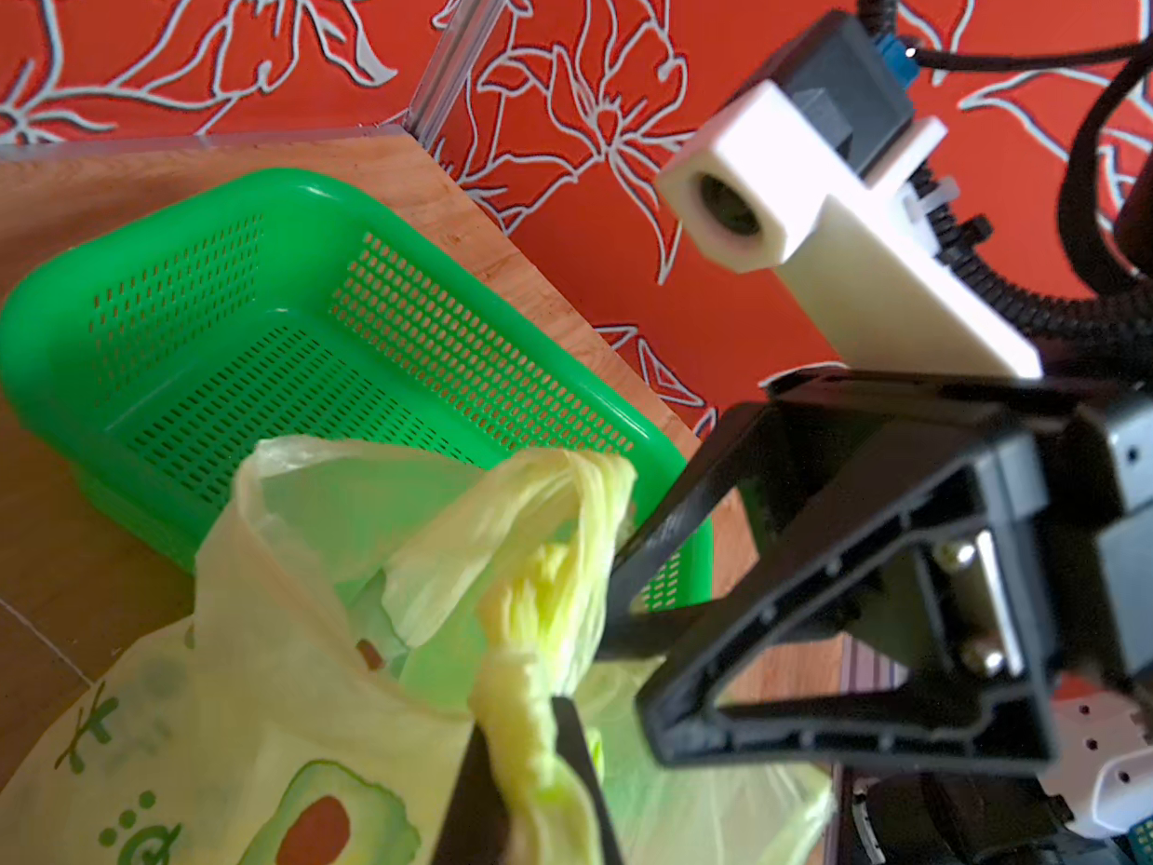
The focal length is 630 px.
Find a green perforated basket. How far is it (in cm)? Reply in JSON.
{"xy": [268, 312], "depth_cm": 44.5}
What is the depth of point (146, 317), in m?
0.333
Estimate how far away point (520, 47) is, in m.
0.726
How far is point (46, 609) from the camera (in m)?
0.279
